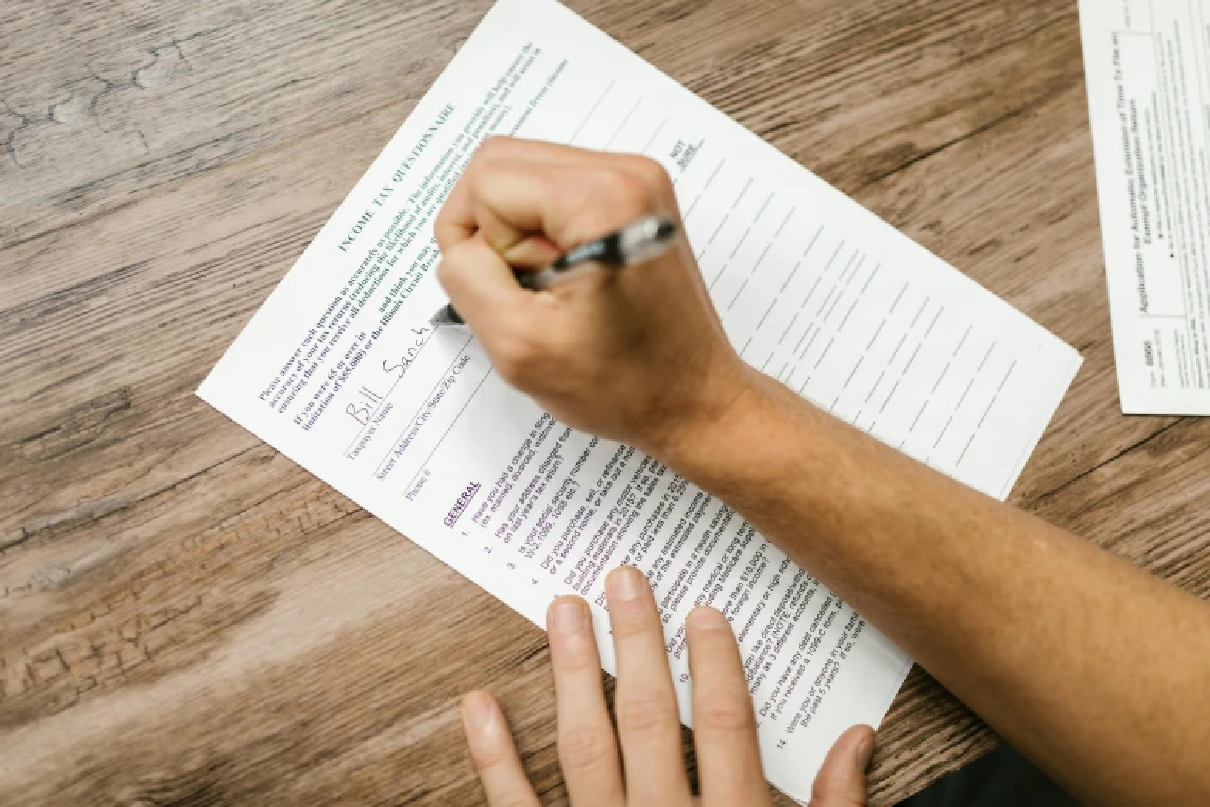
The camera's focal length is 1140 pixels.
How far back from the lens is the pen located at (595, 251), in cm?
43.4 centimeters
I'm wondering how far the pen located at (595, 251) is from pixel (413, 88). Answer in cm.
22.9 centimeters
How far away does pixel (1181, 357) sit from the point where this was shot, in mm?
644 millimeters
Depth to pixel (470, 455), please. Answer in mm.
597 millimeters
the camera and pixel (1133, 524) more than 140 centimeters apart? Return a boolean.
false
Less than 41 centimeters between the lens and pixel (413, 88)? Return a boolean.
false
